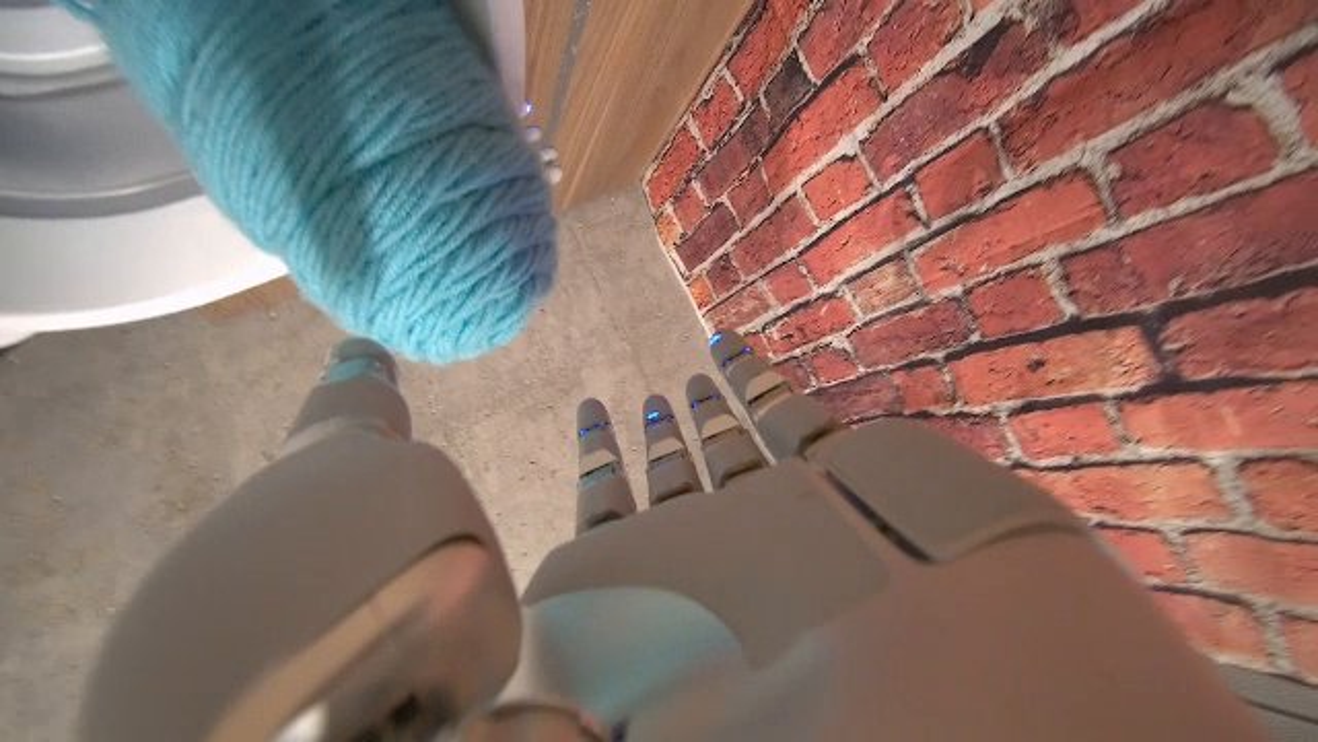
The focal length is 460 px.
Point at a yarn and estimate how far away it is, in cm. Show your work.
Location: (326, 102)
Endpoints: (227, 215), (467, 36)
Span in the image = √((467 − 227)² + (215 − 36)²) = 299 px
Actual span ≈ 9.2 cm
Distance from the camera = focal length × actual span / span in the image = 460 × 9.2 / 299 = 14.2 cm
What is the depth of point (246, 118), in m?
0.13
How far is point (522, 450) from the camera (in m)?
0.78
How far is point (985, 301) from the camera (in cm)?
51.0
